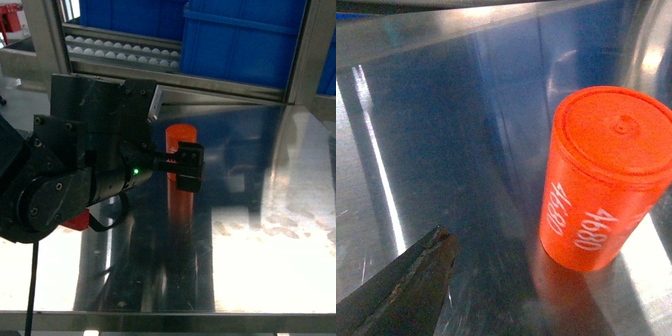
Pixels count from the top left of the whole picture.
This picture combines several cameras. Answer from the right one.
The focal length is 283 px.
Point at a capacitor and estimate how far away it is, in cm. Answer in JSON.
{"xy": [612, 178], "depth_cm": 8.7}
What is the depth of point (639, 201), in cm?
9.6
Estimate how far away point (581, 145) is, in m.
0.09
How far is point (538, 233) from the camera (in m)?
0.17
